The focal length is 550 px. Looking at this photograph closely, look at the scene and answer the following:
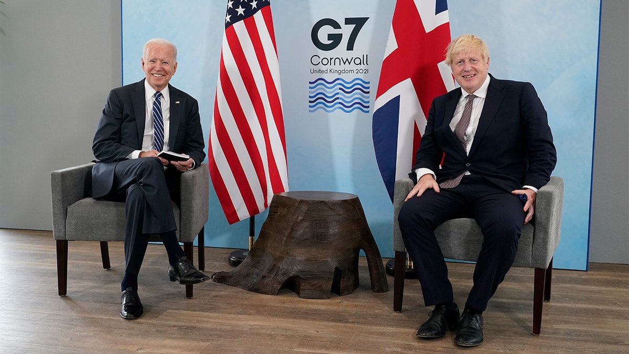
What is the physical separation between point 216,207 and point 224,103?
0.90 m

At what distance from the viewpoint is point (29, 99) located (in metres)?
4.32

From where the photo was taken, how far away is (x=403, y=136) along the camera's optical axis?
3248 millimetres

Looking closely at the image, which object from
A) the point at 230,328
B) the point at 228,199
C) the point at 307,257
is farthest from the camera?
the point at 228,199

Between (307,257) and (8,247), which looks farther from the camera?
(8,247)

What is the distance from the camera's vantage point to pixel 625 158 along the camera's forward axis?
3.62m

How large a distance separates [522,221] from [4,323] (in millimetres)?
2369

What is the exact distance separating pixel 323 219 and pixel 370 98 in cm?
116

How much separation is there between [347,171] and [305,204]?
94 cm

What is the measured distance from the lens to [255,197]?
3543 mm

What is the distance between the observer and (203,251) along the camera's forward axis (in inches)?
136

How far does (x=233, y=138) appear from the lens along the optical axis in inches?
137

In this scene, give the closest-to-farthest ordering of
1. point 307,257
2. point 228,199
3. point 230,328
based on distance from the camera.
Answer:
point 230,328 → point 307,257 → point 228,199

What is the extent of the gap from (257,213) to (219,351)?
56.0 inches

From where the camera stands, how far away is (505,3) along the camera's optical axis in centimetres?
353

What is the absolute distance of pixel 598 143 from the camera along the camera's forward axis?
3646 millimetres

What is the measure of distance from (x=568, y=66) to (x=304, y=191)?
1851mm

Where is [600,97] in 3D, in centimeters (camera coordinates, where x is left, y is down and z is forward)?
(-188, -52, 361)

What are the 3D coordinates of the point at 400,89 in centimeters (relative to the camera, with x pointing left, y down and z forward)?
(-51, -52, 325)

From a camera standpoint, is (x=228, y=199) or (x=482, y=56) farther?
(x=228, y=199)

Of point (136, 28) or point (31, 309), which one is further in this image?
point (136, 28)

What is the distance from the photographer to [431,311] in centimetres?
264

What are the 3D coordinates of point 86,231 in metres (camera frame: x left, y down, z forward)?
(1.17, 0.28, 2.84)
